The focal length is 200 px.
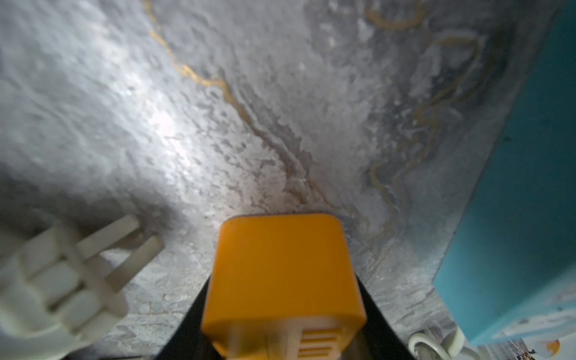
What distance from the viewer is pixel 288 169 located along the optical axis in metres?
0.066

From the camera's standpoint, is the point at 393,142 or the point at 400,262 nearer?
the point at 393,142

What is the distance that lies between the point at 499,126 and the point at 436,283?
4.19 inches

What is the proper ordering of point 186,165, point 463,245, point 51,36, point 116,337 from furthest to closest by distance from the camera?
point 116,337, point 463,245, point 186,165, point 51,36

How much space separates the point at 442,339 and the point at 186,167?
1.000ft

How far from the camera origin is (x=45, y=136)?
52 millimetres

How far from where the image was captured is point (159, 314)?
0.402 feet

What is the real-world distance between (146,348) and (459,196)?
23.2 cm

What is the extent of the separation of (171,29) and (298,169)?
0.046m

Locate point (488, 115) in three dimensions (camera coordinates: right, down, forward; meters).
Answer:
(0.062, -0.016, 0.061)

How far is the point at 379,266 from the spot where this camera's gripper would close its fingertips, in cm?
5.6

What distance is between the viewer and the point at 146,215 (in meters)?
0.072

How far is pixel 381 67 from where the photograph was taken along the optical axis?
0.163ft

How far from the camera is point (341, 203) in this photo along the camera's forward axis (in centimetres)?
7.8

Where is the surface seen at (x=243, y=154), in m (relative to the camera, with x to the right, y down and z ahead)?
(-0.012, -0.004, 0.061)

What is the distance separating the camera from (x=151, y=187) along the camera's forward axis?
65 millimetres

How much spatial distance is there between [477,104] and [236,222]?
0.276ft

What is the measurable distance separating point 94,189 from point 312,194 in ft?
0.231

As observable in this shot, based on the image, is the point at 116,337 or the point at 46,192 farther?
the point at 116,337

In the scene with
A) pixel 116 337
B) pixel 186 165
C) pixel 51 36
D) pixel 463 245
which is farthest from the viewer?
pixel 116 337

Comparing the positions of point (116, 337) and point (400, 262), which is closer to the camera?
point (400, 262)

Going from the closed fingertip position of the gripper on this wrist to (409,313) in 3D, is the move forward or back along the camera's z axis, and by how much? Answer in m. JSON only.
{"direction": "forward", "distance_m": 0.075}

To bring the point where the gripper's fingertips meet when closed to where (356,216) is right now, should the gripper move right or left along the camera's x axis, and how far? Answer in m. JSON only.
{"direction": "right", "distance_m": 0.030}

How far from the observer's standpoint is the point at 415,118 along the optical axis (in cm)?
5.9

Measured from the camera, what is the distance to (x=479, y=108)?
5.9 centimetres

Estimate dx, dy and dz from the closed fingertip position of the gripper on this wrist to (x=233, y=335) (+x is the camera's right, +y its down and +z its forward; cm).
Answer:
(-1.5, -0.6, -3.7)

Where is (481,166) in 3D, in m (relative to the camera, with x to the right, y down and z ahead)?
(0.072, -0.001, 0.074)
